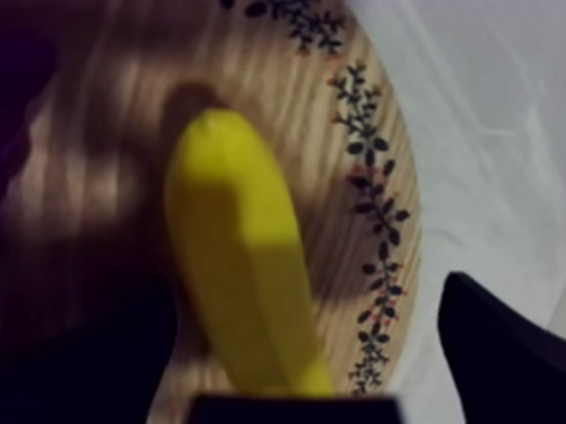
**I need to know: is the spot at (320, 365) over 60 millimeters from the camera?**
Yes

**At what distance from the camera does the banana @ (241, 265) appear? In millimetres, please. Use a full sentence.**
The distance between the camera and the banana @ (241, 265) comes out to 108 millimeters.

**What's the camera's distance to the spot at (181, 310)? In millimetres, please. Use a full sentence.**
The spot at (181, 310) appears at a camera distance of 143 millimeters.

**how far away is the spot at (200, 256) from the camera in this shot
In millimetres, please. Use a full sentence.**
The distance from the camera to the spot at (200, 256) is 107 millimeters.

